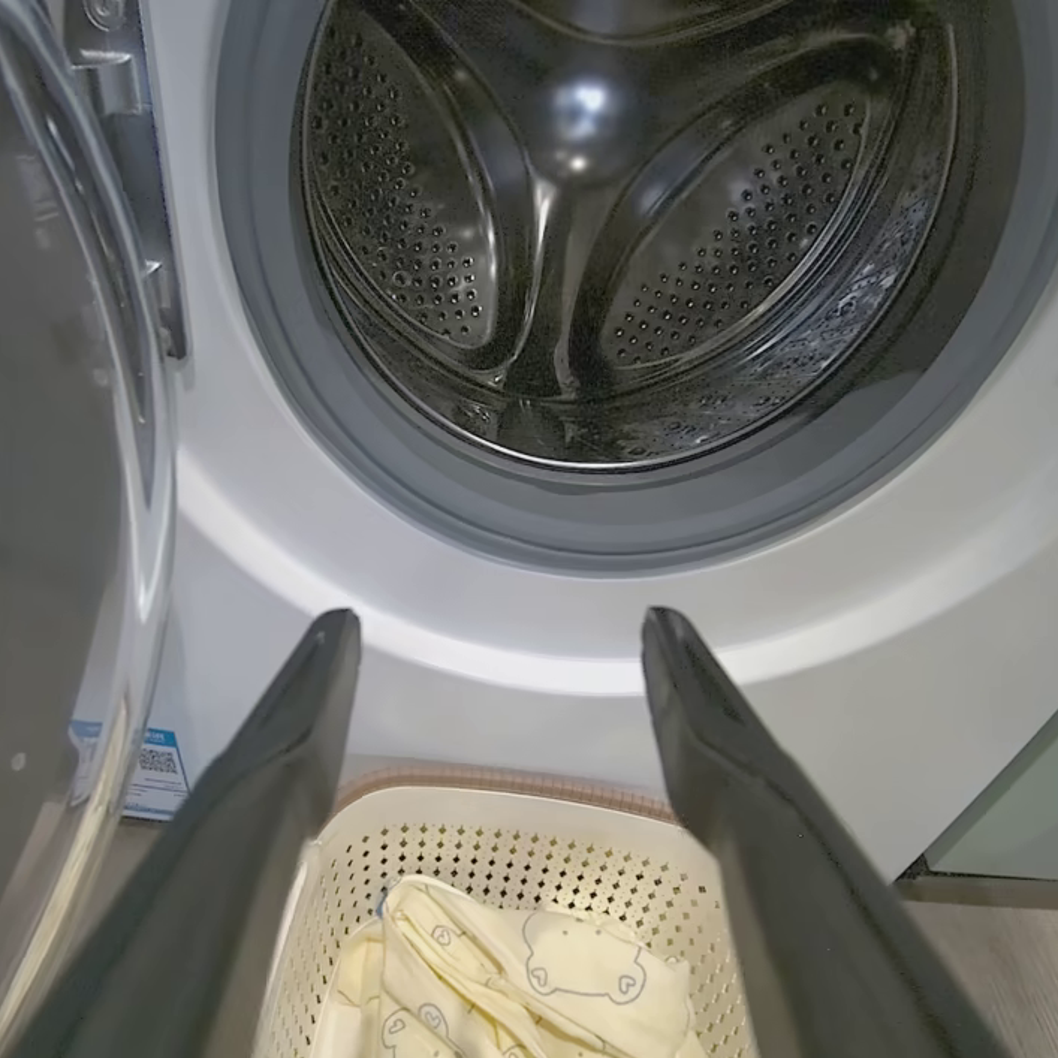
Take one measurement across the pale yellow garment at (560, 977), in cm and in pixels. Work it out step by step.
Actual size: about 21.8 cm
Edge pixels: (335, 977), (687, 977)
Size in pixels = 687 - 335 = 352 px
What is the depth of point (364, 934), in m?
0.470
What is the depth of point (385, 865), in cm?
48.3
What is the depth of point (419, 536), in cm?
38.4
